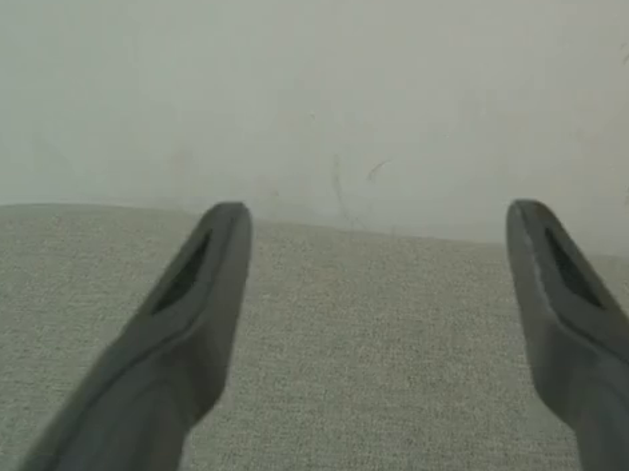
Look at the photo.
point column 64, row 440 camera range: 7.4 cm
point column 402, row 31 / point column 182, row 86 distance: 20.2 cm
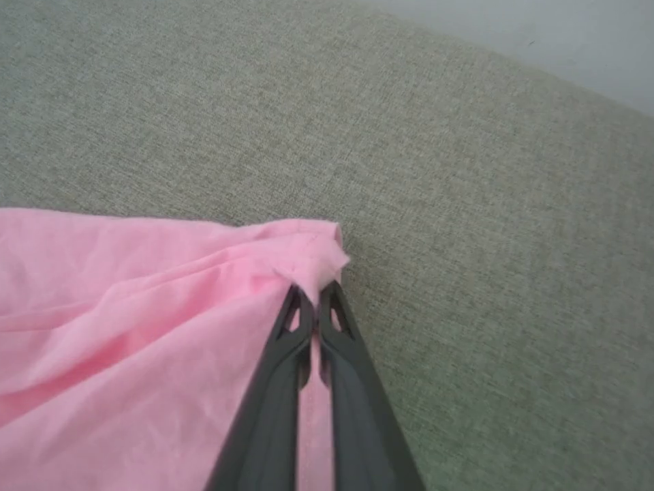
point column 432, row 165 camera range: 15.0 cm
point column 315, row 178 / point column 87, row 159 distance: 10.1 cm
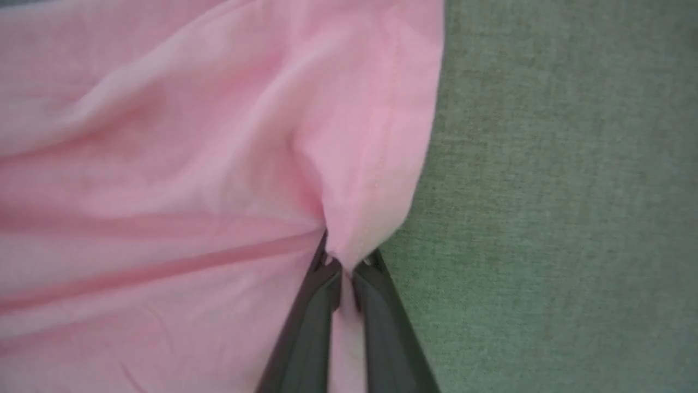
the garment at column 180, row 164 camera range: 8.9 cm
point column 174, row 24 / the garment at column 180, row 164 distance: 4.4 cm
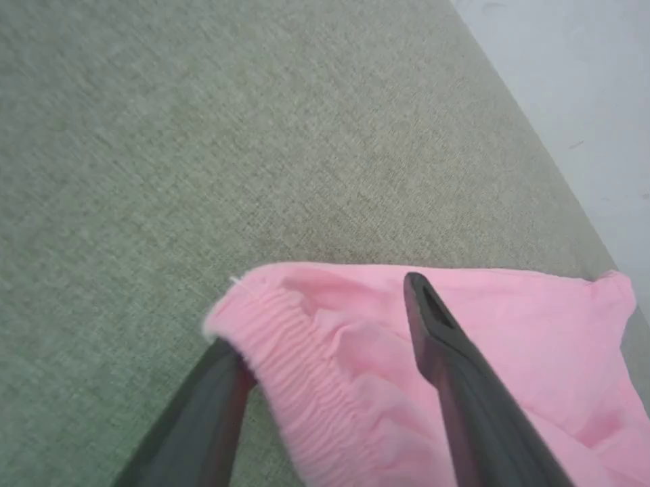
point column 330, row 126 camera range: 15.4 cm
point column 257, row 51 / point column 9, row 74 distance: 8.5 cm
